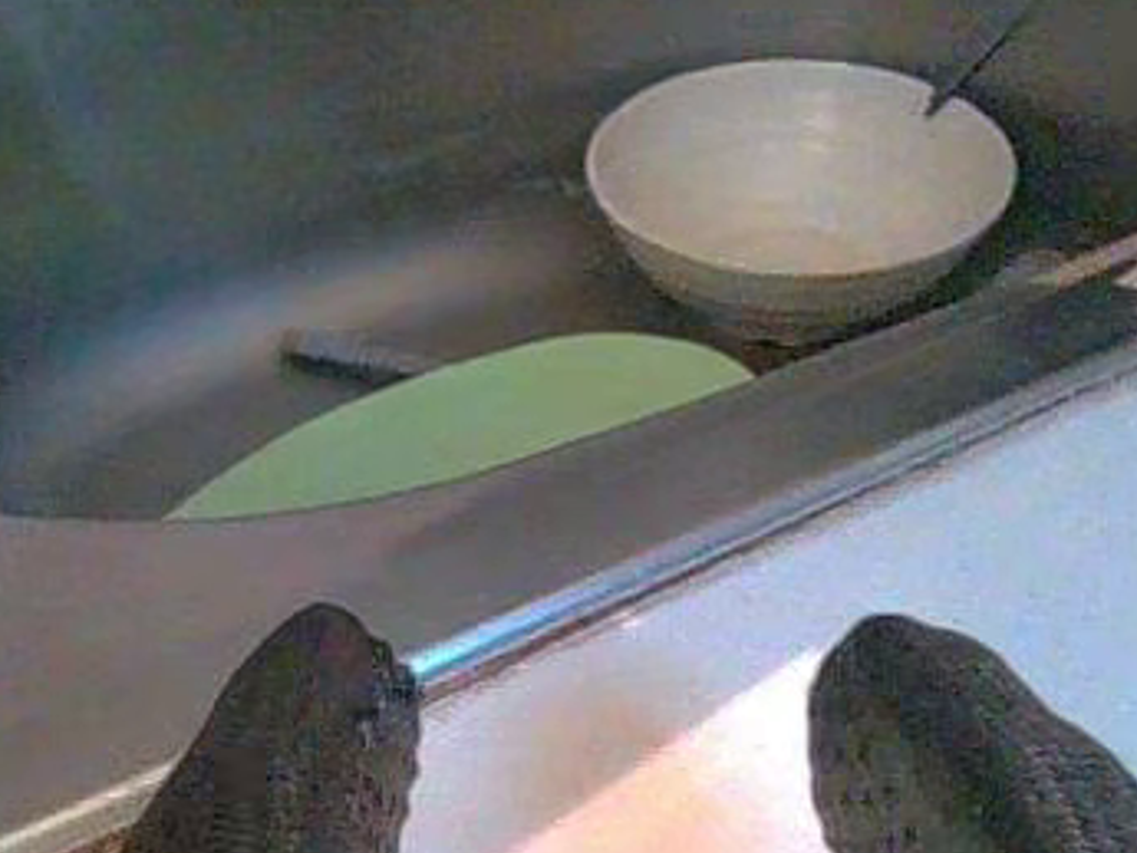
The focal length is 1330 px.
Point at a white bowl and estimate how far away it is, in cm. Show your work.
Pixel: (789, 195)
Edge pixels: (598, 200), (1006, 200)
Size in pixels = 1006 - 598 = 408 px
Physical size: about 15.4 cm
Depth = focal length * physical size / size in pixels = 1330 * 15.4 / 408 = 50.2 cm
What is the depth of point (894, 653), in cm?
9.2
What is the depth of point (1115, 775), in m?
0.075
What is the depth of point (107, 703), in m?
0.156
